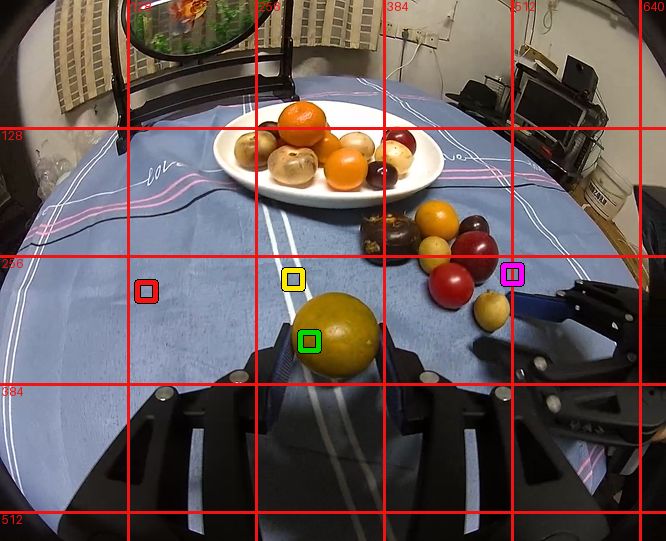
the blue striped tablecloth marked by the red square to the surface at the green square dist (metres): 0.136
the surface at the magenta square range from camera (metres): 0.188
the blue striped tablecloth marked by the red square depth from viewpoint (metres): 0.149
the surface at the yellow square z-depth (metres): 0.171
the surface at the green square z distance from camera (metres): 0.098
